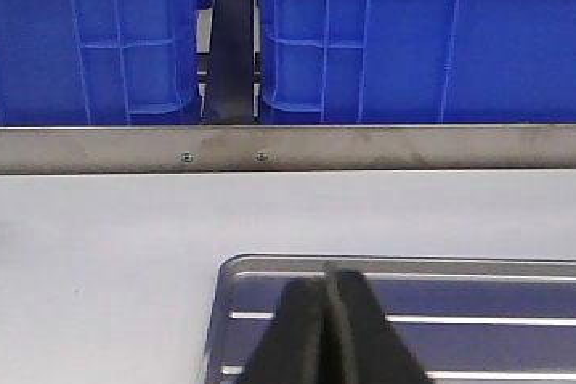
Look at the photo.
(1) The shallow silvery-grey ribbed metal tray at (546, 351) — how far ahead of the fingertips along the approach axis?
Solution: 25.0 cm
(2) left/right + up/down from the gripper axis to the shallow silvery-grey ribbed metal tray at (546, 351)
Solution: 11.8 cm right, 18.8 cm down
